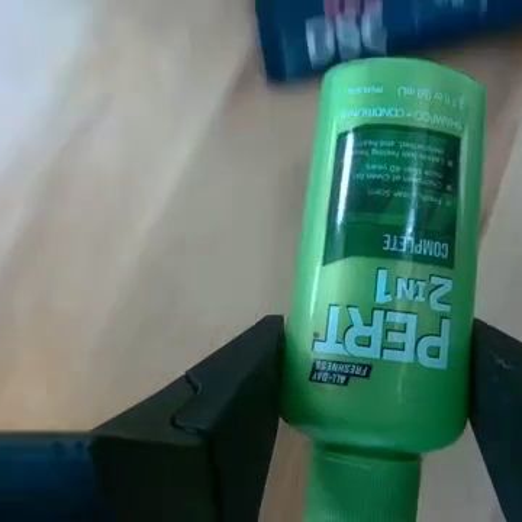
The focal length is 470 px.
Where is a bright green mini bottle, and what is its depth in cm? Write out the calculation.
Position in the image: (380, 316)
Endpoints: (294, 286), (472, 297)
Apparent size = sqrt((472 - 294)^2 + (297 - 286)^2) = 178 px
True size: about 3.7 cm
Distance = focal length * true size / apparent size = 470 * 3.7 / 178 = 9.8 cm
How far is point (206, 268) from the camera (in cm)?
13.1
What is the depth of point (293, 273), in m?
0.134
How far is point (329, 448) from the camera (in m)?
0.091
